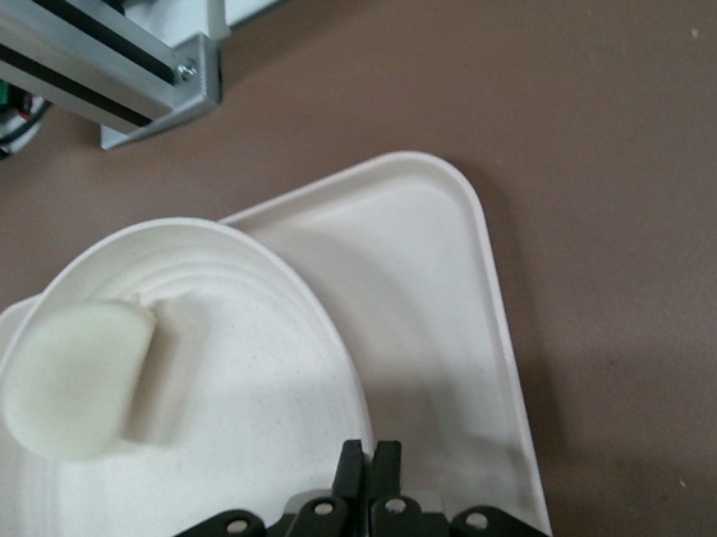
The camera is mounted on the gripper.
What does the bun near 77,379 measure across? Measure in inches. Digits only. 2.0
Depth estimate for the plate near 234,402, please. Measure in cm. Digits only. 20.0
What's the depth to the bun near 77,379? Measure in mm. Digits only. 196
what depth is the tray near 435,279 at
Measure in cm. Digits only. 17.9
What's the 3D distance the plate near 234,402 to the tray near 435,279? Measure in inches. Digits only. 3.8
